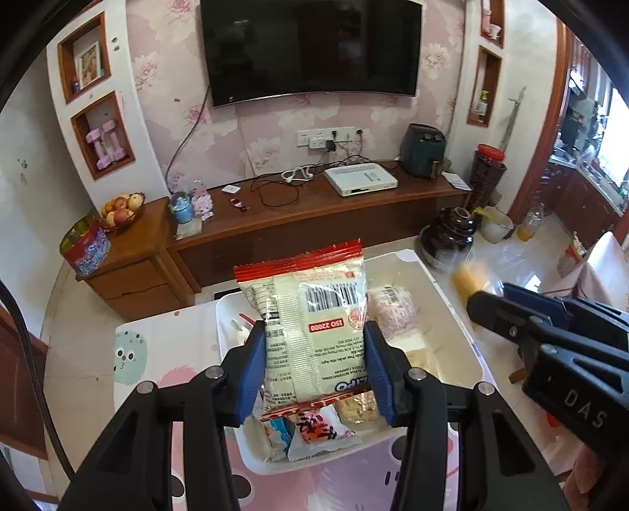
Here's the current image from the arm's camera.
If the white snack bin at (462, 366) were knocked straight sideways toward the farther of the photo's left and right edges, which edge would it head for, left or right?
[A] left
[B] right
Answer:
[A] left
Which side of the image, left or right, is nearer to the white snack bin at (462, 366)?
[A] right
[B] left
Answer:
[A] right
